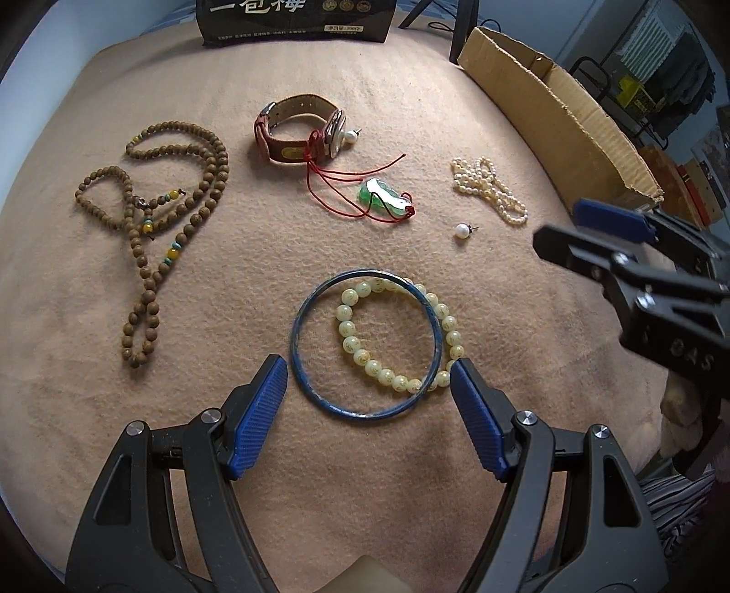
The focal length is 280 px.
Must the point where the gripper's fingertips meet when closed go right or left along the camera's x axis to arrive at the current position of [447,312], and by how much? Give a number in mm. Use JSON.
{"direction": "right", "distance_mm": 41}

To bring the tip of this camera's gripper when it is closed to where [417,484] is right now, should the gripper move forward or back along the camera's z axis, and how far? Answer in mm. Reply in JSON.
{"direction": "back", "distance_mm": 19}

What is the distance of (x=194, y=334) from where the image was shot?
0.116 m

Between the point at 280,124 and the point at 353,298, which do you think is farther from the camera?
the point at 280,124

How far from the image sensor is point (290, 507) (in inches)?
3.88

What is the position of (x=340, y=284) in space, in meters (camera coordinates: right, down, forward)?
(-0.013, -0.002, 0.137)

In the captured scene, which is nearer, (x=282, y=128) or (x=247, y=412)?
(x=247, y=412)

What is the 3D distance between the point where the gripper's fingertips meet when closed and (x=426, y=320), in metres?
0.037

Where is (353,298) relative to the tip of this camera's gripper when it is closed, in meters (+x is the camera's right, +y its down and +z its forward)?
(-0.005, -0.030, 0.001)

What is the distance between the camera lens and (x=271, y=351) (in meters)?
0.121

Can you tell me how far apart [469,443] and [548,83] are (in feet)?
1.539

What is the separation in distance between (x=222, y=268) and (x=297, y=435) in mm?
88

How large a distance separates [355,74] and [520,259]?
215 mm

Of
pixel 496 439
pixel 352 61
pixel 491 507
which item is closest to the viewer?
pixel 496 439

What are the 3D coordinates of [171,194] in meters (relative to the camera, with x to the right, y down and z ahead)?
(-0.113, -0.054, 0.128)

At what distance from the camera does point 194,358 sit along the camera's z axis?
0.113 metres

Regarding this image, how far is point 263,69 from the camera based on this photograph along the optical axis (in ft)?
0.629

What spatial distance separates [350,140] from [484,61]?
20.5cm

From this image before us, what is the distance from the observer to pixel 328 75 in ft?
0.653

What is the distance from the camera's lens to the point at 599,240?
89mm

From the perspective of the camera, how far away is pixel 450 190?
170mm

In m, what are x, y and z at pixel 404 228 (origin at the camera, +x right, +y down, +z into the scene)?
(0.022, -0.033, 0.153)

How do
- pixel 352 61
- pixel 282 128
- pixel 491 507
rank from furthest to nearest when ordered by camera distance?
pixel 352 61
pixel 282 128
pixel 491 507

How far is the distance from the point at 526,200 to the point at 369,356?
16.6 cm

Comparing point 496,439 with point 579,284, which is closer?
point 496,439

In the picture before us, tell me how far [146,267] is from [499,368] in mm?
194

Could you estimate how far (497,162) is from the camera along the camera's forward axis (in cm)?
19.2
